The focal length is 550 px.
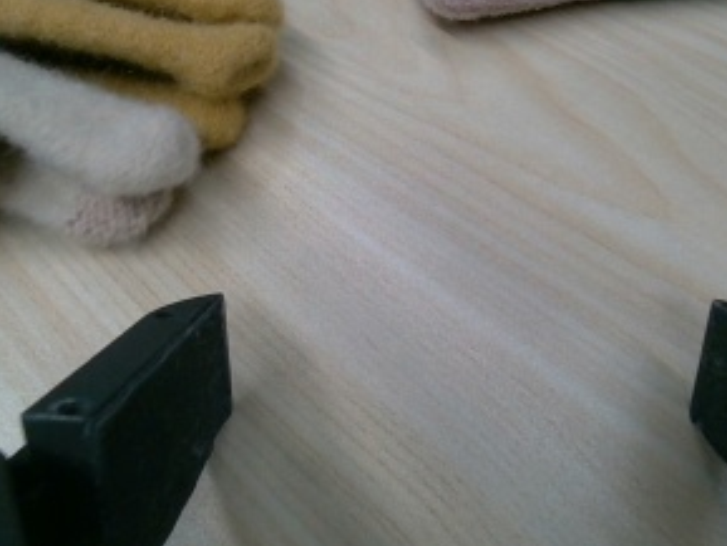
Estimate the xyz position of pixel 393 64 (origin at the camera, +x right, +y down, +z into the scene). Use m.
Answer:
(0.008, -0.055, 0.144)

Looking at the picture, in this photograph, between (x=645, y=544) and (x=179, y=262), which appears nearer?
(x=645, y=544)

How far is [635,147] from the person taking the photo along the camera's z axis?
126mm

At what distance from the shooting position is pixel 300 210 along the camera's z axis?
124 mm

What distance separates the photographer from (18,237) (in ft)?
0.412

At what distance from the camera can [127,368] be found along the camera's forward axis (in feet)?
0.216

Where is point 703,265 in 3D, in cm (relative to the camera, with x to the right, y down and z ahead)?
(7.2, -0.2, 11.0)

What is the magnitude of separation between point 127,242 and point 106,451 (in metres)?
0.074

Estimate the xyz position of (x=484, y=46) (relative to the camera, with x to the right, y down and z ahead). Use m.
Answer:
(0.033, -0.061, 0.145)

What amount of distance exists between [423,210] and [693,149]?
6.7cm

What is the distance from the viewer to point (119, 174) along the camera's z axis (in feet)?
0.360

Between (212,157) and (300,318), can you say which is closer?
(300,318)

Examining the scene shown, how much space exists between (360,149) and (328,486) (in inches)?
2.97

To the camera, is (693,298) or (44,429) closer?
(44,429)

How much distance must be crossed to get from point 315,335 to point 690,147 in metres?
0.099

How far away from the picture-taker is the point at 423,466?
9.6 centimetres

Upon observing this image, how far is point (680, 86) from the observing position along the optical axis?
134 mm

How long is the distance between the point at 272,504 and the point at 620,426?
0.063 m

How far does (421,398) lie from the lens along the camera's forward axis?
0.101 m

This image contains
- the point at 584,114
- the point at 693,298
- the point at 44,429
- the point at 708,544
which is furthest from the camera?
the point at 584,114

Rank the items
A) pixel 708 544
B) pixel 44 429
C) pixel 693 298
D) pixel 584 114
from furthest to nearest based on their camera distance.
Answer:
pixel 584 114 → pixel 693 298 → pixel 708 544 → pixel 44 429

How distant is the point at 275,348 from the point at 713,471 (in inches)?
3.27

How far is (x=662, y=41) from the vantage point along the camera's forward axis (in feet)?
0.468
